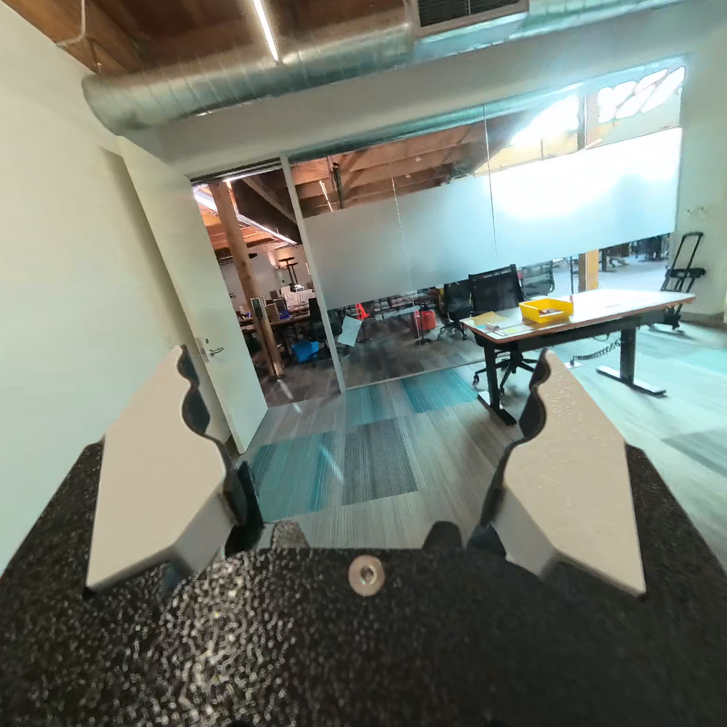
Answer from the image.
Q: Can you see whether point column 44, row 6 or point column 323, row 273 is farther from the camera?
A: point column 323, row 273
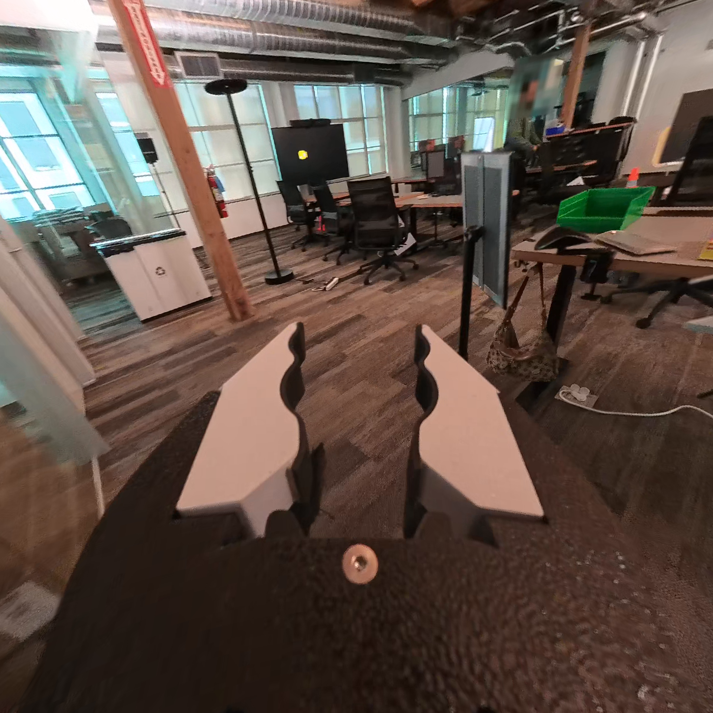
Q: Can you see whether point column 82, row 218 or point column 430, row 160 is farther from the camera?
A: point column 82, row 218
